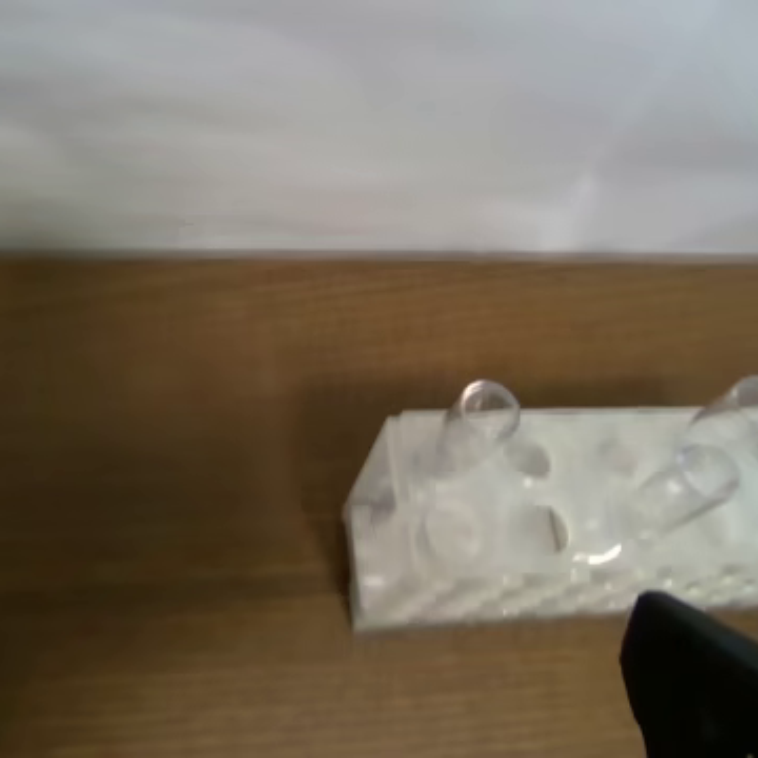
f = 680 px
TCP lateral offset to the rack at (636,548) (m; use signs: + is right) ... +0.11
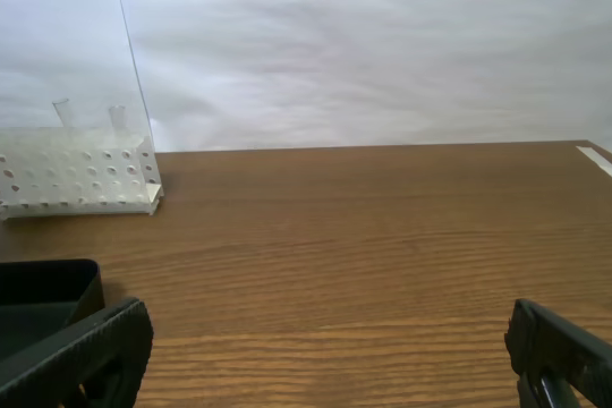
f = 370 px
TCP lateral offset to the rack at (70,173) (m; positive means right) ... -0.32
